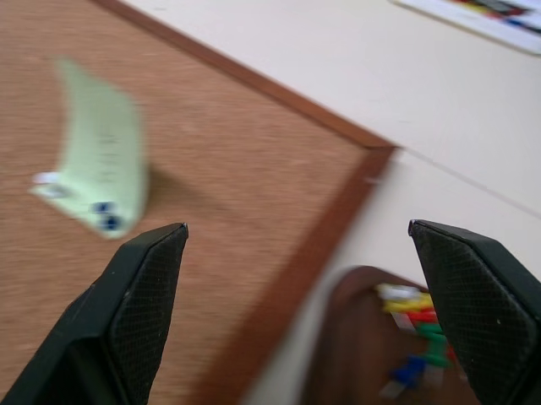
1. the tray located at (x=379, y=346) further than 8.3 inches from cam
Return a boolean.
false
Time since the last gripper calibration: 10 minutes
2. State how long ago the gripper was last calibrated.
10 minutes ago
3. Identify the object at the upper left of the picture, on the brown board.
It is a curled, pale green paper note.
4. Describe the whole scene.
A blurry view past two dark gripper fingers shows a brown cork-like board with a darker brown frame, next to a white surface. A curled pale green piece of paper is attached to the board. At the lower right is a dark brown container holding small yellow, red, green, blue and white pieces.
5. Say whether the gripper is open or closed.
The gripper is open, with a wide gap between its two black fingers.
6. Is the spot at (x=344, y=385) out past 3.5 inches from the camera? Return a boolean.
true
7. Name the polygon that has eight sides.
An octagon
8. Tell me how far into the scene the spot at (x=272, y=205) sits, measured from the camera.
approx. 6.9 inches
